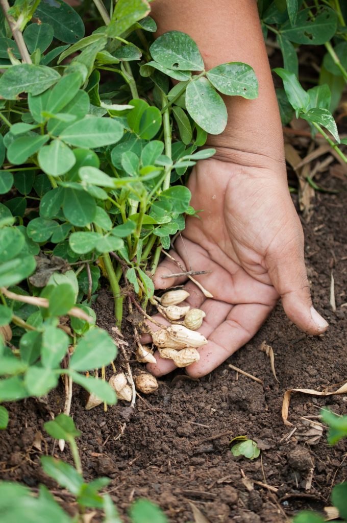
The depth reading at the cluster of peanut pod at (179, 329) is 22 in.
